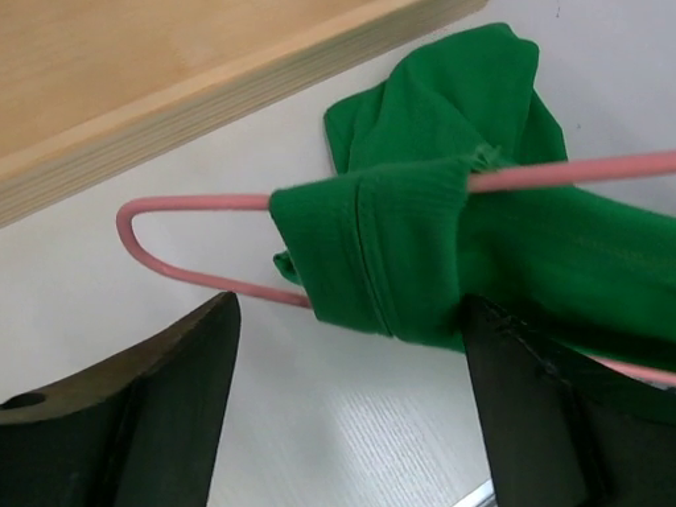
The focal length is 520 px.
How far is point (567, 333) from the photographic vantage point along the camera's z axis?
0.15 meters

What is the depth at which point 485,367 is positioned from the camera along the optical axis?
131mm

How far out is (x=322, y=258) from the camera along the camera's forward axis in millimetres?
136

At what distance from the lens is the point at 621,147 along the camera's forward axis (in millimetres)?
440

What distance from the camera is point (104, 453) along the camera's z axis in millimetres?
75

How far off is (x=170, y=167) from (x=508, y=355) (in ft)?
1.13

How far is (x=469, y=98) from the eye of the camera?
42.0 cm

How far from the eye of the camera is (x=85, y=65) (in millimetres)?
418

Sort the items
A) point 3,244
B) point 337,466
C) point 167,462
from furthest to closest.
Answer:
point 3,244
point 337,466
point 167,462

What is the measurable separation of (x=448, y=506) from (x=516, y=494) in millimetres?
265

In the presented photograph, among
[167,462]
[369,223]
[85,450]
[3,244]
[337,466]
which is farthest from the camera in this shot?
[3,244]

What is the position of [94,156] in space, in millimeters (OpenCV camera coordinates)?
(-170, -68, 365)

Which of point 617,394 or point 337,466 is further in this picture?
point 337,466

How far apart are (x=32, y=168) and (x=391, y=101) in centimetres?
26.1

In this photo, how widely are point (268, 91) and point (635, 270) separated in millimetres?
331

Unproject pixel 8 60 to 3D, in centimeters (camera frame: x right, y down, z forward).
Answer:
(-26.1, -15.4, 41.4)

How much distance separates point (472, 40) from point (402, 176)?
35.2 centimetres

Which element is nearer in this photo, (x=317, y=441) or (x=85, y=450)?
(x=85, y=450)

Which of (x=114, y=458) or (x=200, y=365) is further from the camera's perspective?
(x=200, y=365)

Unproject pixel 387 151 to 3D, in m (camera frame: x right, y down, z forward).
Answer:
(0.038, -0.078, 0.391)

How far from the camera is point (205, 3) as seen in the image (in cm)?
44.6

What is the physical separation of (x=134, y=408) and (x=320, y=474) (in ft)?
0.93

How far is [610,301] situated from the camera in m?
0.14
